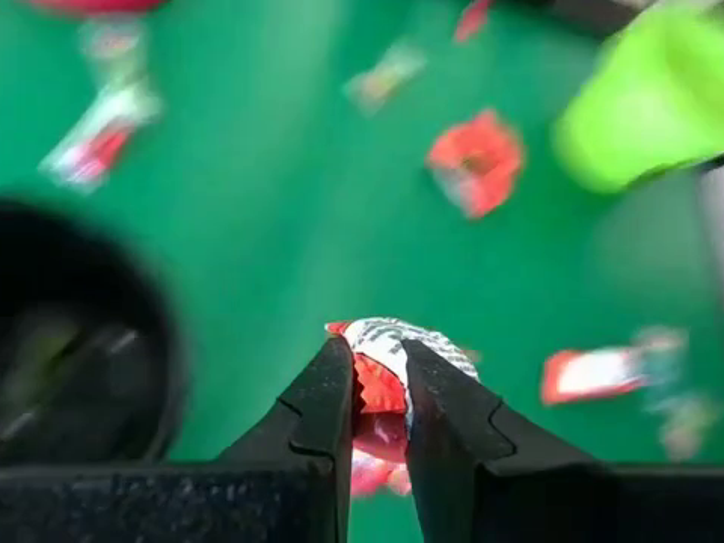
nearest to cam (the red-and-white candy at (382, 370)|point (665, 252)) ... red-and-white candy at (382, 370)
dist point (668, 349) to the red-and-white candy at (382, 370) (cm) ... 45.1
point (151, 412) depth (cm) ... 28.3
